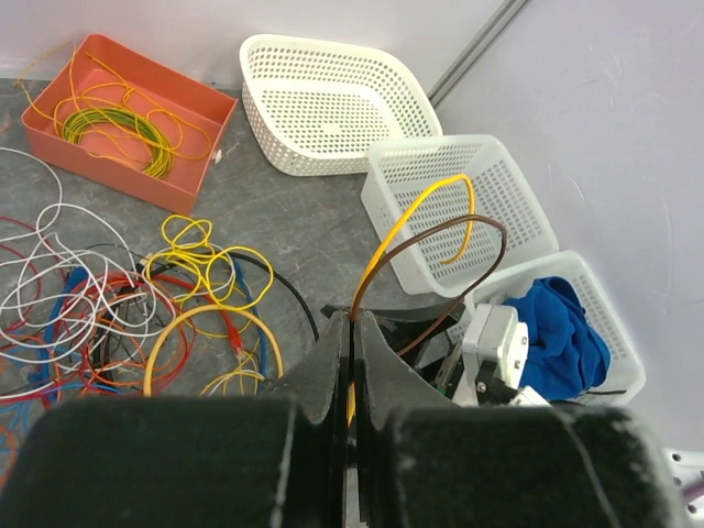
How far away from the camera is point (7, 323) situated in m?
0.43

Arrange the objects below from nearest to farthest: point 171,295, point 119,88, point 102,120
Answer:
point 171,295 < point 102,120 < point 119,88

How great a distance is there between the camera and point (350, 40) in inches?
30.07

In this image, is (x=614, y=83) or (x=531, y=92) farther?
(x=531, y=92)

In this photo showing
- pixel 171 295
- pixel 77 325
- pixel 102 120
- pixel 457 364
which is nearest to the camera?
pixel 457 364

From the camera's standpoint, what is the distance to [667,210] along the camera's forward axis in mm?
692

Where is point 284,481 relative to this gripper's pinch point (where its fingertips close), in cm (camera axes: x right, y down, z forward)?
(-0.4, -0.1, -11.5)

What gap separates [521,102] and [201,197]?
639 millimetres

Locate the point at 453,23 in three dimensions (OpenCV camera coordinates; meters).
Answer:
(0.183, -0.465, 0.820)

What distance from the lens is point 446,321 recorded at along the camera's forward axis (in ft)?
1.10

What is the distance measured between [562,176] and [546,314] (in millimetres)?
317

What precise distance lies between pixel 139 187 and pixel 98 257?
0.321ft

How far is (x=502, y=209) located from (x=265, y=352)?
550mm

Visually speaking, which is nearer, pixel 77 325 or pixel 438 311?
pixel 438 311

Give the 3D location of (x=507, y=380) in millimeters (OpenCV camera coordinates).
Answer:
(86, 66, 248)

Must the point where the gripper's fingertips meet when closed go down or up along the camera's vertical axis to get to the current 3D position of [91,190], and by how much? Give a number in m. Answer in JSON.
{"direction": "up", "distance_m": 0.111}

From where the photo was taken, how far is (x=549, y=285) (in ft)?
2.25

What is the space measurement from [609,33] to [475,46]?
0.26 meters

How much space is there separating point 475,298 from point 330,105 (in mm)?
444

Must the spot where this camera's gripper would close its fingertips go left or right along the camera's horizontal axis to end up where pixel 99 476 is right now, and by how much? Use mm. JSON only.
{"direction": "left", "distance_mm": 16}

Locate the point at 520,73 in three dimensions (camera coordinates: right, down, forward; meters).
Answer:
(0.319, -0.379, 0.839)

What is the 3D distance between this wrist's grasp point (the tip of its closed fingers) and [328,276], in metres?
0.50

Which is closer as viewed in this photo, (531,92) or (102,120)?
(102,120)

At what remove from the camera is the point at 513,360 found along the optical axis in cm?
25.0

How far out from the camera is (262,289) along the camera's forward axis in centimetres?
58.3

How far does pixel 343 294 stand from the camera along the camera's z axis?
0.64m

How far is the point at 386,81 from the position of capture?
850 mm
